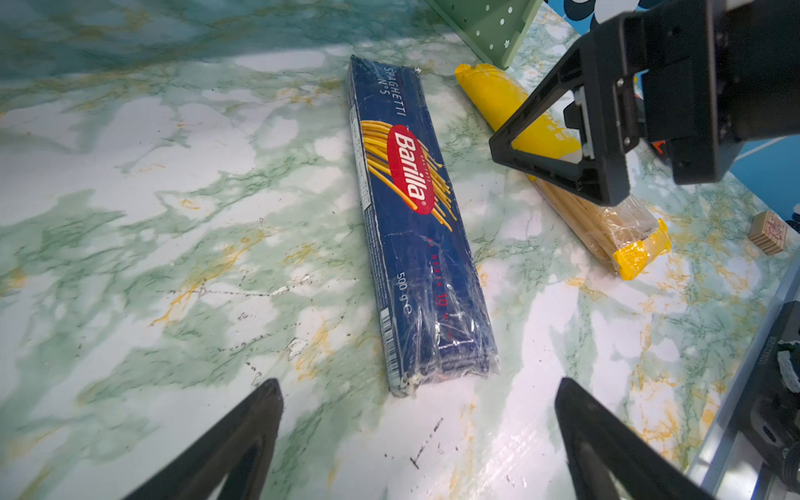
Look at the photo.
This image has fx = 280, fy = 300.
[request] Which is it in the photo: is the yellow bag at column 621, row 231 up or down from the dark blue Barilla pack at column 440, row 344?
[reply] up
[request] As the image shows it, is the yellow bag at column 621, row 231 left or right of the dark blue Barilla pack at column 440, row 344?
[reply] right
[request] Toward the yellow bag at column 621, row 231: does the dark blue Barilla pack at column 440, row 344 go closer to the camera or farther from the camera?
[reply] farther
